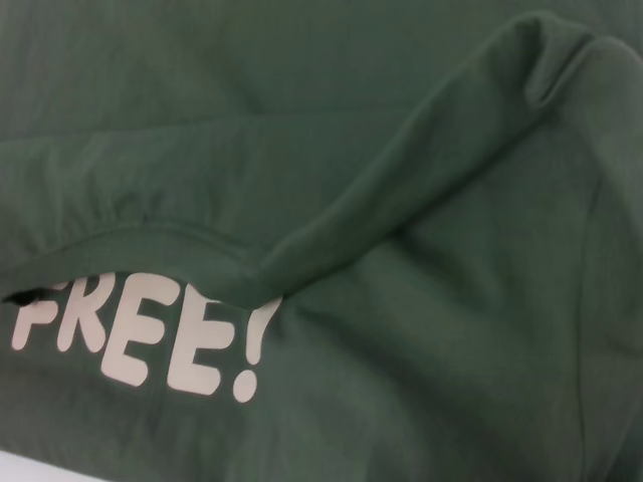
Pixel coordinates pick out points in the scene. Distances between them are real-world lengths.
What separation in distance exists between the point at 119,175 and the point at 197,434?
159mm

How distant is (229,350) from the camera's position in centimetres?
27.8

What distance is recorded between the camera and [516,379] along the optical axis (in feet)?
0.680

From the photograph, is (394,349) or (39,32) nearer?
(394,349)

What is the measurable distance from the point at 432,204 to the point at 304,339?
2.98 inches

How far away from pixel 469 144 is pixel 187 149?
0.532 ft

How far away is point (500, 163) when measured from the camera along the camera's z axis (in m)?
0.237

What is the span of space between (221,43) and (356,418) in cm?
22.3

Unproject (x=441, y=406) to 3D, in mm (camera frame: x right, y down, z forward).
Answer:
(40, 57, 215)

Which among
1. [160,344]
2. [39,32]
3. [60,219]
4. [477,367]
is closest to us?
[477,367]

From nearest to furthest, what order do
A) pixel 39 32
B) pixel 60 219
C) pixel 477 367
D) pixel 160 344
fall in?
pixel 477 367, pixel 160 344, pixel 60 219, pixel 39 32

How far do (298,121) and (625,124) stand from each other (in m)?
0.141

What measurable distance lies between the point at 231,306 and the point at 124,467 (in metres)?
0.089

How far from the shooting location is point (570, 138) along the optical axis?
226mm

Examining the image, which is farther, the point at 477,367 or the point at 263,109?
the point at 263,109

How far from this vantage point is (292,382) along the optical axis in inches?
9.94

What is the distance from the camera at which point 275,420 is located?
0.830 ft

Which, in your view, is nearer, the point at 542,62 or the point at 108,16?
the point at 542,62

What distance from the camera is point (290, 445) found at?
245 millimetres

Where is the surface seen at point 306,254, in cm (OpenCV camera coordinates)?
(-0.8, 0.4, 23.8)

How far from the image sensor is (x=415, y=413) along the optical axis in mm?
219

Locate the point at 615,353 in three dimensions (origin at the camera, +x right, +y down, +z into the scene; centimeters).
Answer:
(9.4, 3.6, 20.0)

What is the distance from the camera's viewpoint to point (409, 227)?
0.245 metres
